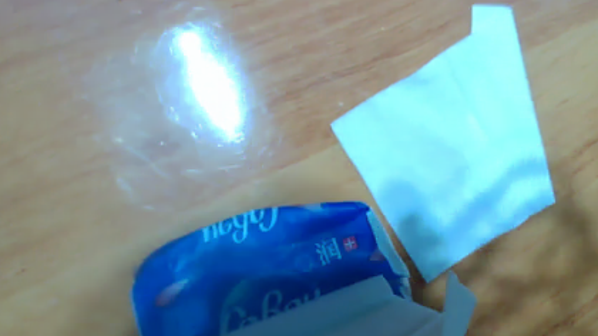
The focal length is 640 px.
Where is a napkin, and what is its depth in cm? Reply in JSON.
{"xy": [440, 138], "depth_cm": 39.5}
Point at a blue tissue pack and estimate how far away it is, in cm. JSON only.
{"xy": [275, 256], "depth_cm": 35.5}
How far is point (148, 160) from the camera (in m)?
0.369
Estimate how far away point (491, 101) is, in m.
0.397
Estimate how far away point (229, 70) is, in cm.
37.1
